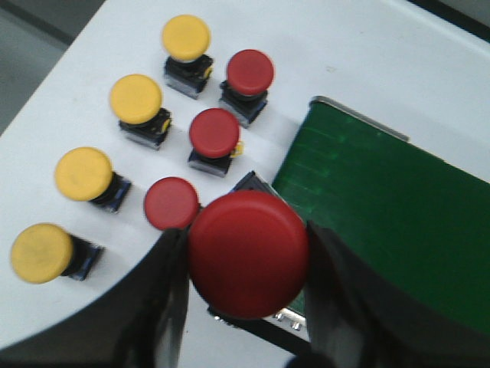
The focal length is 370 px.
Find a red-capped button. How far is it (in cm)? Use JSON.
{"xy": [171, 199], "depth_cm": 26.0}
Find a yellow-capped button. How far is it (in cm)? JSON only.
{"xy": [186, 34], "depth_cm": 29.2}
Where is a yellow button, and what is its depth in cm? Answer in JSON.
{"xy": [41, 253], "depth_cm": 24.6}
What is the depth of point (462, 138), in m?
0.377
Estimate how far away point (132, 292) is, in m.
0.080
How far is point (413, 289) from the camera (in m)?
0.268
